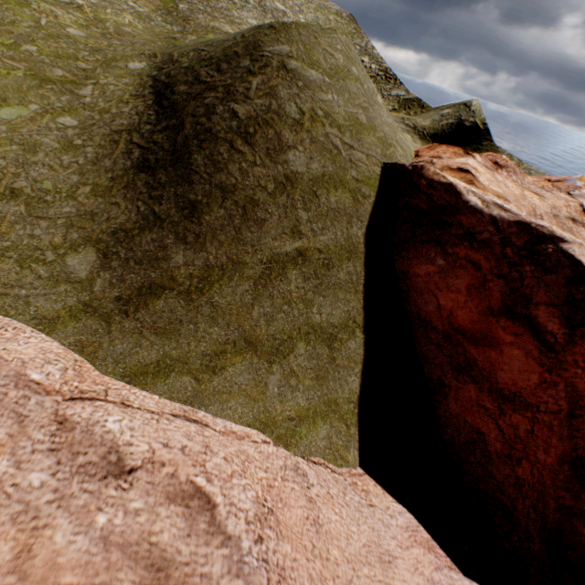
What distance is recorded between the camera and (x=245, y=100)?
15.1 metres

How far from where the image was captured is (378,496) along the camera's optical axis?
39.4ft

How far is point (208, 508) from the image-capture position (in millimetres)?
8562

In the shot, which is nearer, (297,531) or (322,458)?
(297,531)

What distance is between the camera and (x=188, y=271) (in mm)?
12805

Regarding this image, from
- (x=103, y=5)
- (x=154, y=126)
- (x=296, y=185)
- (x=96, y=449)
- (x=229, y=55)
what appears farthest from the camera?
(x=103, y=5)

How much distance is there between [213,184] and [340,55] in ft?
38.8

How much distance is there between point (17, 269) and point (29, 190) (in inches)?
164

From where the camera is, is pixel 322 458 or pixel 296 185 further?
pixel 296 185

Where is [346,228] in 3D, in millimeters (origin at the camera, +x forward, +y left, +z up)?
(15242, -2834, 3358)

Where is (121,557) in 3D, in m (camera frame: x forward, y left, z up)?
(7.43, 4.36, -6.73)

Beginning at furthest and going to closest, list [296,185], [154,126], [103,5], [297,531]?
[103,5], [154,126], [296,185], [297,531]

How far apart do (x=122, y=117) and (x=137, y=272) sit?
32.1 feet

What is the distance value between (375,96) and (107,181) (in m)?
16.7

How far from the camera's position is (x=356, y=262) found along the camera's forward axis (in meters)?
15.1

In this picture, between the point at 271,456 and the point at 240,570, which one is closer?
the point at 240,570

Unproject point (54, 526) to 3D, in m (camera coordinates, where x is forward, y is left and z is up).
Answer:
(7.46, 6.07, -5.98)

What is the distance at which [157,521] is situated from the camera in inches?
317

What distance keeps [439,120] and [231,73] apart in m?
24.7

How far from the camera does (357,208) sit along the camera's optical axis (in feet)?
51.4

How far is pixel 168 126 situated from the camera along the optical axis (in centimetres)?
1517

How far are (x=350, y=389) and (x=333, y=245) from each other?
7.05 meters

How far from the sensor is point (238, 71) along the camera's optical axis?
15969 mm
